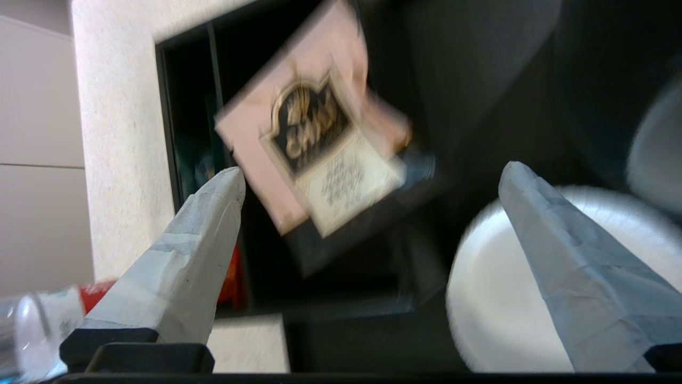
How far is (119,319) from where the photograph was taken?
7.7cm

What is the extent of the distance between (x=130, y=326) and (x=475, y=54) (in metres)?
0.206

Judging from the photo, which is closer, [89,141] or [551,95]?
[551,95]

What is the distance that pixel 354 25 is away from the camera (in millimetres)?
150

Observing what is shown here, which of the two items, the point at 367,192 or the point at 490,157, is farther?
the point at 490,157

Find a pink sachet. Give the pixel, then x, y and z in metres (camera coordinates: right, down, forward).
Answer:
[309, 144], at (-0.016, -0.026, 0.166)

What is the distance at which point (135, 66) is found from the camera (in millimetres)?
426

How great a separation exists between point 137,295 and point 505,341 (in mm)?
178

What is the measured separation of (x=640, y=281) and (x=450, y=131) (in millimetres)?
141

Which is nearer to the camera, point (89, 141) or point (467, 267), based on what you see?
point (467, 267)

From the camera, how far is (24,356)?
235mm

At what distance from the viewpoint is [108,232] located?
463 millimetres

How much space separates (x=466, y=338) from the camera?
0.625 ft

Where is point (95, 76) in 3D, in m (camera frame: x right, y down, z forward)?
(-0.353, -0.175, 0.489)

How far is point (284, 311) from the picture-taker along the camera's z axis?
17.3 centimetres

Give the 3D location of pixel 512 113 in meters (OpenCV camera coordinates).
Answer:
(0.093, -0.047, 0.190)

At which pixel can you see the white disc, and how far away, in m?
[501, 298], 0.191 m

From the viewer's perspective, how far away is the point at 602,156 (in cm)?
15.9

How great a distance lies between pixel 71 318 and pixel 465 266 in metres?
0.285
